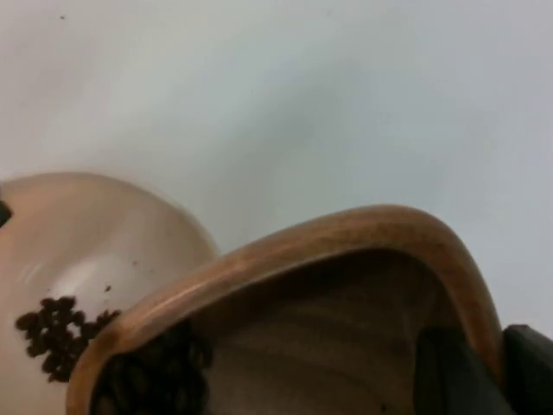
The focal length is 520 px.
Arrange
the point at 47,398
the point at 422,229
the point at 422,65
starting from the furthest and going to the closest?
the point at 422,65, the point at 47,398, the point at 422,229

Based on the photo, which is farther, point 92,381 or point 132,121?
point 132,121

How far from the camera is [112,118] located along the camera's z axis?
0.357m

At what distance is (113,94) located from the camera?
1.180ft

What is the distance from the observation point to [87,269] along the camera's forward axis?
1.089 feet

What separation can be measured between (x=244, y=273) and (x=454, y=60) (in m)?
0.354

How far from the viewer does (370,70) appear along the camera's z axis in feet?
1.287

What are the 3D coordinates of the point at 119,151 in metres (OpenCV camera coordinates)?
(-0.105, -0.048, 0.355)

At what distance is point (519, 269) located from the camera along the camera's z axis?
38.7cm

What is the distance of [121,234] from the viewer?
337 mm

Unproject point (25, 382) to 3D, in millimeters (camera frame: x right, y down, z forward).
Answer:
(-144, 92, 306)

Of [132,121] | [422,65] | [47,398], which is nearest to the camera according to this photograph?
[47,398]

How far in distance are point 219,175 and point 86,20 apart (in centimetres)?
13.9

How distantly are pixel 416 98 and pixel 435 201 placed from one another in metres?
0.078

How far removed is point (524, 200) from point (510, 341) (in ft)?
1.030

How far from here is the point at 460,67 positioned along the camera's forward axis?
404 millimetres

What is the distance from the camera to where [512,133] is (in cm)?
40.3

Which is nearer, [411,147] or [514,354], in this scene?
[514,354]

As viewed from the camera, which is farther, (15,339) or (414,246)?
(15,339)

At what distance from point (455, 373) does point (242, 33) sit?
1.097 ft

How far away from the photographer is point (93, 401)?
0.117m

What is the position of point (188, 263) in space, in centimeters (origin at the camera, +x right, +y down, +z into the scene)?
(-5.6, 2.6, 34.2)

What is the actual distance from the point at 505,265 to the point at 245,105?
0.723 ft
